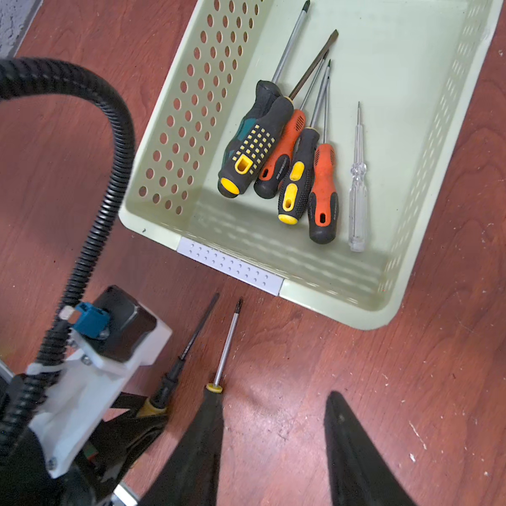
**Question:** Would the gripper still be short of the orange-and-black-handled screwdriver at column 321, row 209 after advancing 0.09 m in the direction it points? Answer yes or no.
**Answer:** yes

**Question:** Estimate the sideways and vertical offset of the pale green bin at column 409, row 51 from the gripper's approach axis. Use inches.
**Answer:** Move 4.6 in to the right and 4.9 in up.

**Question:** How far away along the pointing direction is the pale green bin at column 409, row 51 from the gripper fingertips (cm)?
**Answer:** I'd say 24.9 cm.

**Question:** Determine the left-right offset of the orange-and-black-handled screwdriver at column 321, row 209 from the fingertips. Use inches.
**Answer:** Estimate: 1.3 in to the right.

